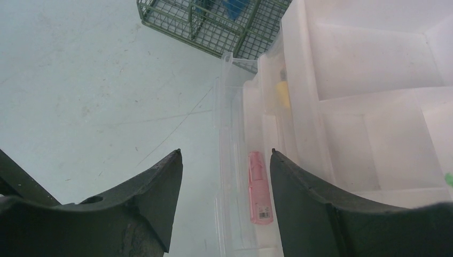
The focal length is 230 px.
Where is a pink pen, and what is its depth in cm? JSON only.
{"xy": [262, 217], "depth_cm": 25.1}
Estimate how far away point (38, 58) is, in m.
0.35
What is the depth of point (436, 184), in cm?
15.5
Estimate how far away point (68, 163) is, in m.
0.31
